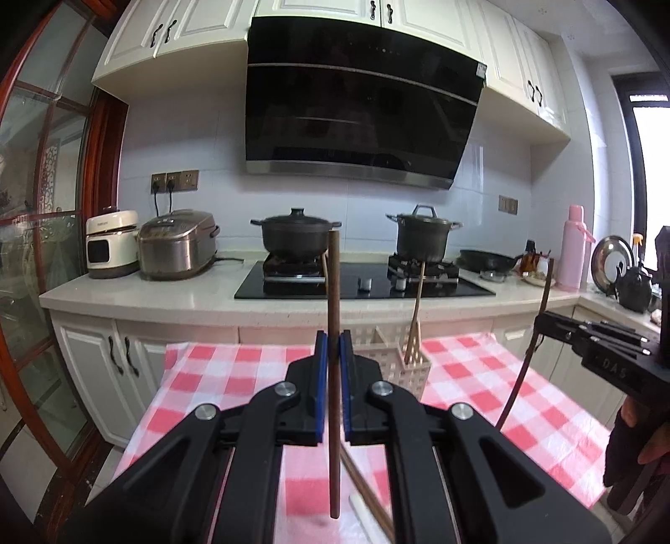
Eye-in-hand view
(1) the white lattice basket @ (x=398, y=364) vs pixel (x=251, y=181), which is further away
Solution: pixel (x=251, y=181)
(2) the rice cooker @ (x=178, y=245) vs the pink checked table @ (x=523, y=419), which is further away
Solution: the rice cooker
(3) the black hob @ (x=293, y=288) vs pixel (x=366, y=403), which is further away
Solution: the black hob @ (x=293, y=288)
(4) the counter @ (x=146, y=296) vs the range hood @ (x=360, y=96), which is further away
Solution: the range hood
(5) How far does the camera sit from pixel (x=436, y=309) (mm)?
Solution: 623 mm
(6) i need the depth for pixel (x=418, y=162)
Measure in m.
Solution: 0.985 m
